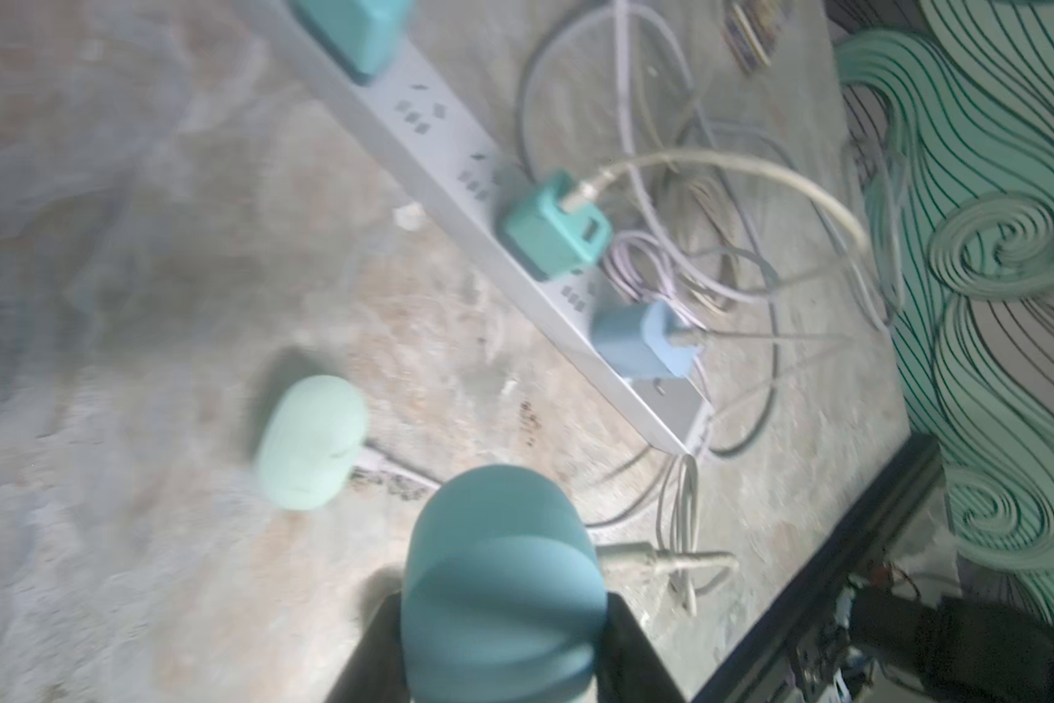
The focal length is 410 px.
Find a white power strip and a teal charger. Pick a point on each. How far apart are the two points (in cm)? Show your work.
White power strip: pixel (404, 115), depth ≈ 20.8 cm
Teal charger: pixel (555, 240), depth ≈ 20.0 cm
Difference across the image ≈ 9.7 cm
Depth difference = 20.8 - 20.0 = 0.8 cm
Total distance = √(difference across the image² + depth difference²) = √(9.7² + 0.8²) = 9.7 cm
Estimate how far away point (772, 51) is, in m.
0.380
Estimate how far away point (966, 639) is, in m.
0.337
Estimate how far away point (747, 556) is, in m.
0.373
